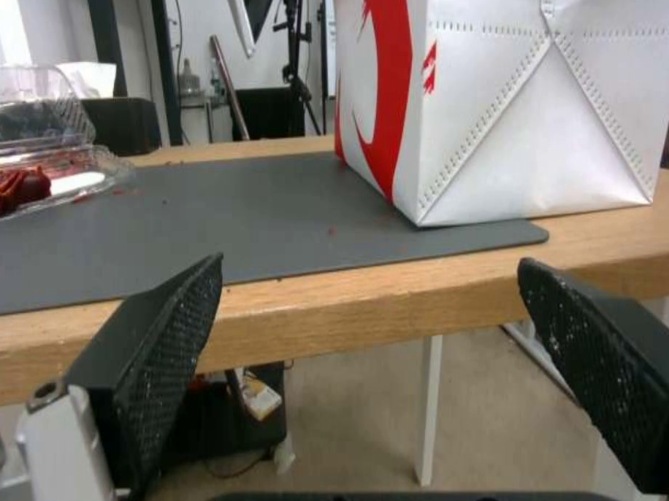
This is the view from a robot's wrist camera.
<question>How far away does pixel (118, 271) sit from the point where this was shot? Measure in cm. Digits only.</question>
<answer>20.8</answer>
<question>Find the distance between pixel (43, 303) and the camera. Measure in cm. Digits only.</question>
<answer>17.9</answer>
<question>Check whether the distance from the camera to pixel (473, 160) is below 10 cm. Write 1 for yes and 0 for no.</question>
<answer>0</answer>
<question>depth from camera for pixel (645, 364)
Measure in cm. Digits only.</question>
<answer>7.1</answer>
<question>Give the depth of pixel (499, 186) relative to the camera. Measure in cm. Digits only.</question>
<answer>23.3</answer>
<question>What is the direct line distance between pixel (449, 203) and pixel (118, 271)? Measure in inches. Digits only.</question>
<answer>8.1</answer>
